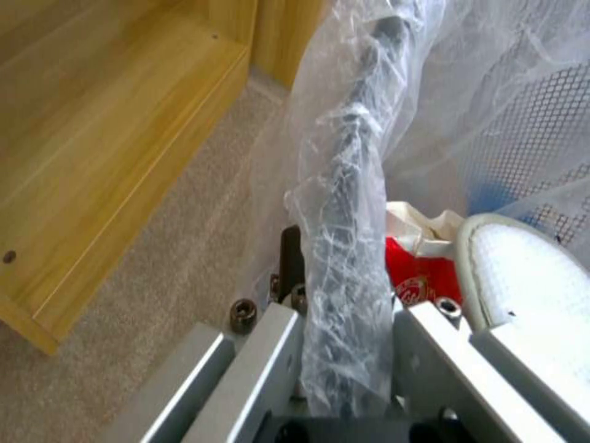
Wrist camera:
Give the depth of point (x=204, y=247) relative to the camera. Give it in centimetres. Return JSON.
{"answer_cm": 55.4}
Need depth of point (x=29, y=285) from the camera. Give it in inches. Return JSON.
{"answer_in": 14.9}
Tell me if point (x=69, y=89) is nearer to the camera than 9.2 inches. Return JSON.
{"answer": false}
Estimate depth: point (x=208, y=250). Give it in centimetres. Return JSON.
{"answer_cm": 55.3}
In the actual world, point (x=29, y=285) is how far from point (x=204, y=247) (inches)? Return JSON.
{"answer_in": 9.7}
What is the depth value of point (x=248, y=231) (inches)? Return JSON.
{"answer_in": 23.3}
